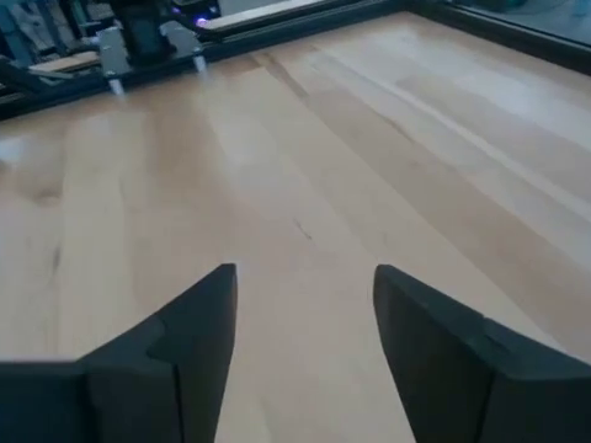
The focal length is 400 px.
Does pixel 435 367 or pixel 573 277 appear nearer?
pixel 435 367

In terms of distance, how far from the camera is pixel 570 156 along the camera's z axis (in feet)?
0.991

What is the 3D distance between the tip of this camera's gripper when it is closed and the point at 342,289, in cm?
12.5

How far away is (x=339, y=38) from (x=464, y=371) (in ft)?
1.810

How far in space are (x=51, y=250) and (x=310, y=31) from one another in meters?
0.453

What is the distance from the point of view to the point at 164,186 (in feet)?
1.064

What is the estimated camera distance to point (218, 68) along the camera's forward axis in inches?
20.26

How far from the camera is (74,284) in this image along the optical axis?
0.824ft

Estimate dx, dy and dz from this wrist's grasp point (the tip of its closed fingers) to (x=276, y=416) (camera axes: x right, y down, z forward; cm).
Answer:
(-1.2, 7.0, 7.1)

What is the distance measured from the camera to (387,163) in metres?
0.319

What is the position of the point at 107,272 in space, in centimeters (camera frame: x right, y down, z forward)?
(-12.5, 3.4, 25.7)

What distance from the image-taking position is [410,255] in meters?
0.246

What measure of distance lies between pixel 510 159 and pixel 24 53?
1715mm

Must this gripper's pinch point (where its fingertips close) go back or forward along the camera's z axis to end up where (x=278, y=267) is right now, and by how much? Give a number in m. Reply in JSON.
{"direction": "forward", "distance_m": 0.137}

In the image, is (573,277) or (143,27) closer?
(573,277)

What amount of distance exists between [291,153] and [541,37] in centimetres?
29.2

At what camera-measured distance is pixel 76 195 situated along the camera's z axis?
328 millimetres

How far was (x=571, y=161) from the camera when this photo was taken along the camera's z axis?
29.7 centimetres

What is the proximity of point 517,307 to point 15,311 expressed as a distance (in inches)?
11.48

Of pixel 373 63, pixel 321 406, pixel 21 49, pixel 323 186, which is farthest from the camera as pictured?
pixel 21 49

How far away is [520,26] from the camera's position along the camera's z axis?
44.4 centimetres

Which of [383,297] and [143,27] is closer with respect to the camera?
[383,297]

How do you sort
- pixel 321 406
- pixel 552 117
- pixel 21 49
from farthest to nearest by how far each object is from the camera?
pixel 21 49
pixel 552 117
pixel 321 406

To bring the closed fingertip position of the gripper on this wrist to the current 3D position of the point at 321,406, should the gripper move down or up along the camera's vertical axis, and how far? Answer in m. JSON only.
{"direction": "down", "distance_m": 0.066}

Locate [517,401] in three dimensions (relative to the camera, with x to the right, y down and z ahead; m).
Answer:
(0.030, 0.025, 0.056)

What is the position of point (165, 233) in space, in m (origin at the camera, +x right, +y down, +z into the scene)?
(-0.093, 0.008, 0.280)

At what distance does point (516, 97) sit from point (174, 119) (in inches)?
13.03
